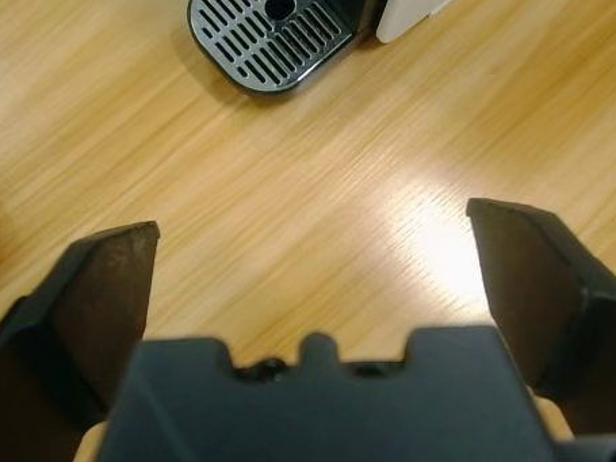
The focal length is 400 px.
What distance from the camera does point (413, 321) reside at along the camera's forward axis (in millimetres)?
259

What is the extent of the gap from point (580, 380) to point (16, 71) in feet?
1.069

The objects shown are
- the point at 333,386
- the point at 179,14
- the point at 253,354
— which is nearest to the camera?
the point at 333,386

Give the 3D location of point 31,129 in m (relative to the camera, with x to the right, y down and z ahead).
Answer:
(-0.173, -0.063, 0.254)

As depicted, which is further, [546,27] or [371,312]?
[546,27]

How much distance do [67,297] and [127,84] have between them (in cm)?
22.3

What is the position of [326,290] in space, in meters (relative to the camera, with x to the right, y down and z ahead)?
(0.012, 0.038, 0.257)

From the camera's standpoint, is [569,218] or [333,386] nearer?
[333,386]

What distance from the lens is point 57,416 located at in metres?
0.079

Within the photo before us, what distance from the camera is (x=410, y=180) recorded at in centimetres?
26.9

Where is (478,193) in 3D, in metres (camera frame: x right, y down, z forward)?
(0.114, -0.025, 0.271)

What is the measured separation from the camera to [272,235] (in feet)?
0.848

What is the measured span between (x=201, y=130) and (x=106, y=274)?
0.612ft

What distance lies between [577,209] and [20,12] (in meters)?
0.389

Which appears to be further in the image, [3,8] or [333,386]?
[3,8]

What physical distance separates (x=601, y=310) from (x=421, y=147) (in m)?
0.212

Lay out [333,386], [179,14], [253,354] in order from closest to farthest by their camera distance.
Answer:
1. [333,386]
2. [253,354]
3. [179,14]

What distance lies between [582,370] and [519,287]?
0.021 metres

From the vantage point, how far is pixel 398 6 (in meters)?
0.230

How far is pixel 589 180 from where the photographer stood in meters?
0.278

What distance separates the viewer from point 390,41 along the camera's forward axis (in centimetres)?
27.9

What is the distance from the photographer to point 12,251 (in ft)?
0.803

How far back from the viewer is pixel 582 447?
4.9 cm
